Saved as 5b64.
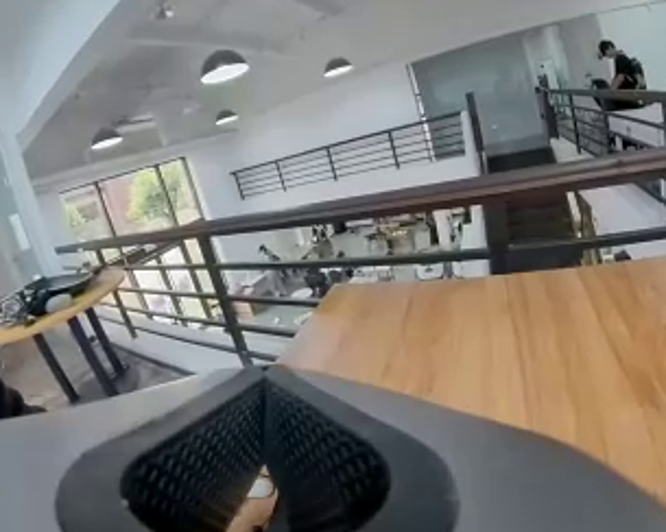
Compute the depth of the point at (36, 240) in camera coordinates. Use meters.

2.17 meters

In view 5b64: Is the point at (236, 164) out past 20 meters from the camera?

no

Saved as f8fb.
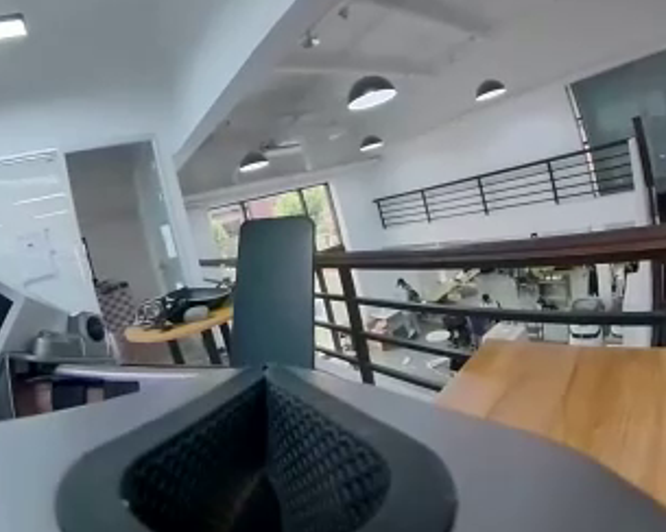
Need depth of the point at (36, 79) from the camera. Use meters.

1.97 meters

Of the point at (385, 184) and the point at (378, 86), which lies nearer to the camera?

the point at (378, 86)

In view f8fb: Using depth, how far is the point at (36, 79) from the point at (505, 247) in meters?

3.73 meters

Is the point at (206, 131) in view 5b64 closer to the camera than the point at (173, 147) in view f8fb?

no

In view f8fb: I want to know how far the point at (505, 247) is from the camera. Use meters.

1.00 meters

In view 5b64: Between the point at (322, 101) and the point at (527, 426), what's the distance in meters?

6.89 meters

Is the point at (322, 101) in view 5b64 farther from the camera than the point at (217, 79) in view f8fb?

yes

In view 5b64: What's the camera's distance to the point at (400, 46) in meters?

5.27 meters

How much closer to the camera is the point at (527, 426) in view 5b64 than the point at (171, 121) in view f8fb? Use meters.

2.30 meters

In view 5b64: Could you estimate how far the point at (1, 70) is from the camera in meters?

1.64 meters

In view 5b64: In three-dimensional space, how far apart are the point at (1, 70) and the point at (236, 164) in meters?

6.09 meters

